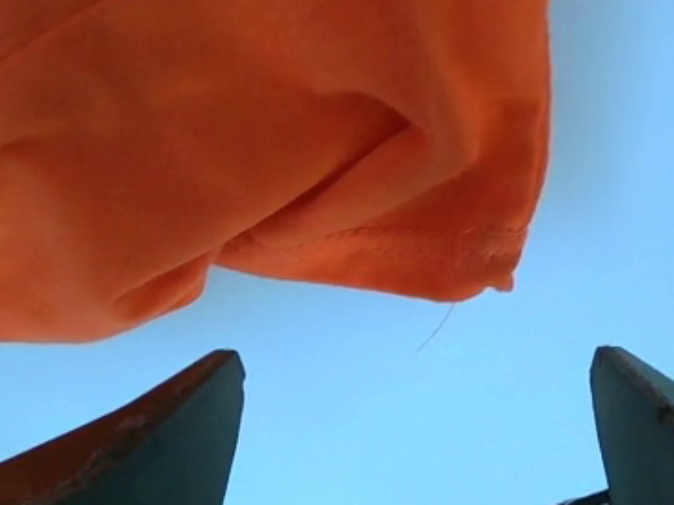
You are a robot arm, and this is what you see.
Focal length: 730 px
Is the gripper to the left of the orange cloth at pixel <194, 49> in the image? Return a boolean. False
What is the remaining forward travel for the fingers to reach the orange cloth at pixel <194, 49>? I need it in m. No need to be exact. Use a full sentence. For the fingertips to be even with the orange cloth at pixel <194, 49>, the arm must advance 0.05 m.
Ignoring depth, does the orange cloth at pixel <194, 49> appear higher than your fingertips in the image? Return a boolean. True.
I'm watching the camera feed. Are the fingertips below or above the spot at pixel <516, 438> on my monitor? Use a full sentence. In the camera image, the fingertips are above the spot at pixel <516, 438>.
